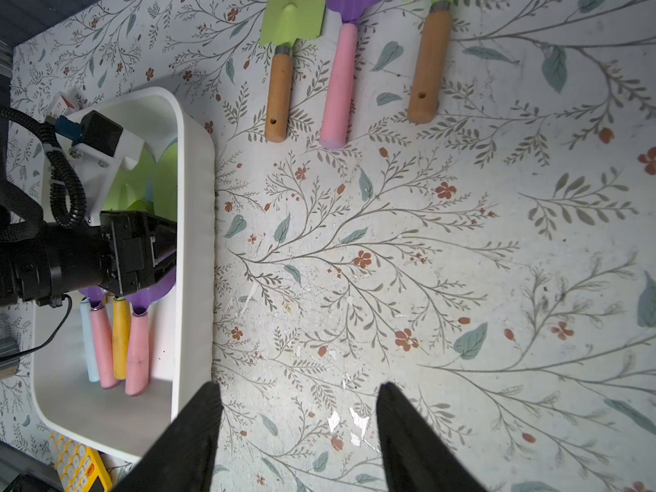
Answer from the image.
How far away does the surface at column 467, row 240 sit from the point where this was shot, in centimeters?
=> around 24.3 cm
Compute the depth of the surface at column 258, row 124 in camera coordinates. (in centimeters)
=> around 30.9 cm
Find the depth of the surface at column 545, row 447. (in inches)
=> around 8.8 in
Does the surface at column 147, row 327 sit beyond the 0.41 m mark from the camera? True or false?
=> false
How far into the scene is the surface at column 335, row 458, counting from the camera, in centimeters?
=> around 26.9 cm
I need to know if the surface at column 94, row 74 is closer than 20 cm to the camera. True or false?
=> false
